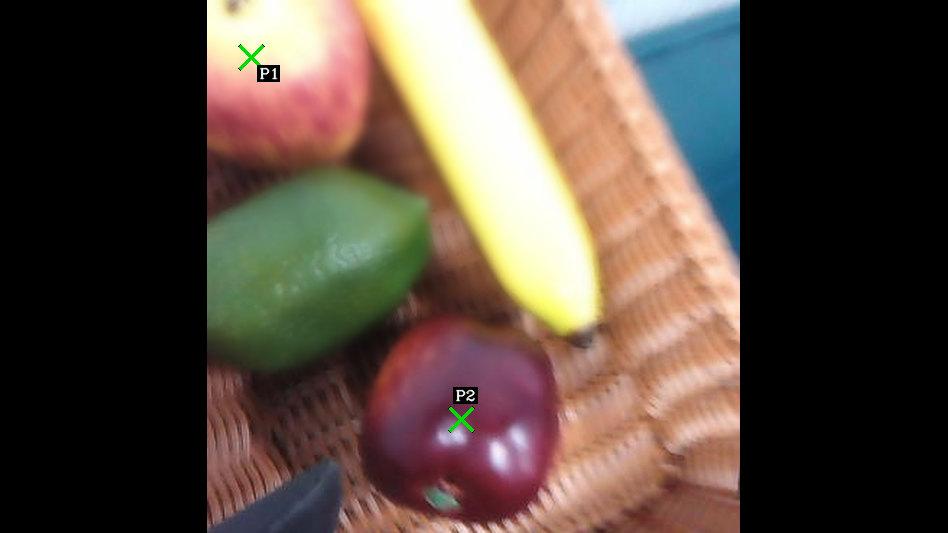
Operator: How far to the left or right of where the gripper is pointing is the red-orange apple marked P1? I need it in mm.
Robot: 88 millimeters left
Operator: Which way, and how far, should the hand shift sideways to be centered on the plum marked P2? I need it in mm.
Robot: 24 millimeters left
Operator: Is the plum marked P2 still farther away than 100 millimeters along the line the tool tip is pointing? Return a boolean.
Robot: False
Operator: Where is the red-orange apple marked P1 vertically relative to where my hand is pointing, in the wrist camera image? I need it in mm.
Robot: 75 millimeters up
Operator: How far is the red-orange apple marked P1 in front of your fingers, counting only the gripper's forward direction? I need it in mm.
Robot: Roughly 106 millimeters
